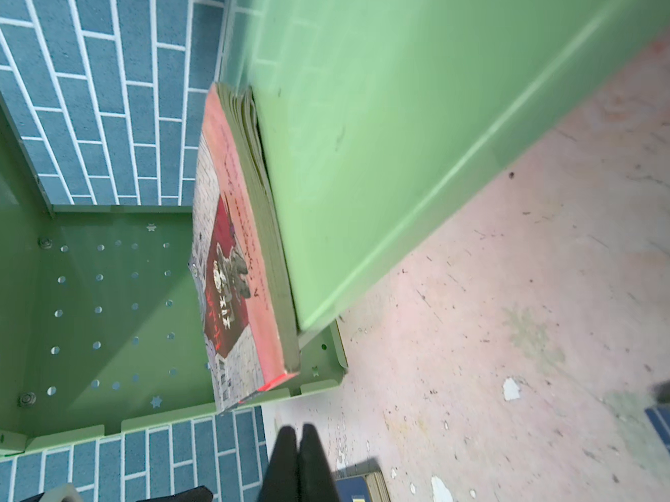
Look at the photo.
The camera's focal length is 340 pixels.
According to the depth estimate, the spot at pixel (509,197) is 19 cm from the camera.
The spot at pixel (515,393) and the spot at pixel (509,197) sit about 10 cm from each other.
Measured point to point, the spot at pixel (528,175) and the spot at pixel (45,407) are 35 cm apart.
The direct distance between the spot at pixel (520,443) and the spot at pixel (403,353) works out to 9 cm.
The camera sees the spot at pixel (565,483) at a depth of 18 cm.
